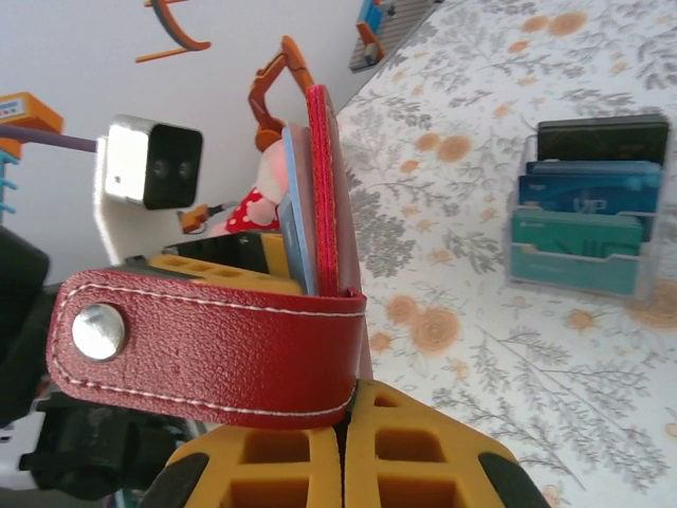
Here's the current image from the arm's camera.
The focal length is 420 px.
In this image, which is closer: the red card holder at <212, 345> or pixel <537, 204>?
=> The red card holder at <212, 345>.
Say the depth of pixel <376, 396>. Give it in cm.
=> Roughly 8 cm.
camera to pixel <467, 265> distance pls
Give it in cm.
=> Roughly 40 cm.
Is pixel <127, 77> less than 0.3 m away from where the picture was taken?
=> No.
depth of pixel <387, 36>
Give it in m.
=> Roughly 0.73 m.
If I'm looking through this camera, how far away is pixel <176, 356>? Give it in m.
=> Roughly 0.06 m.
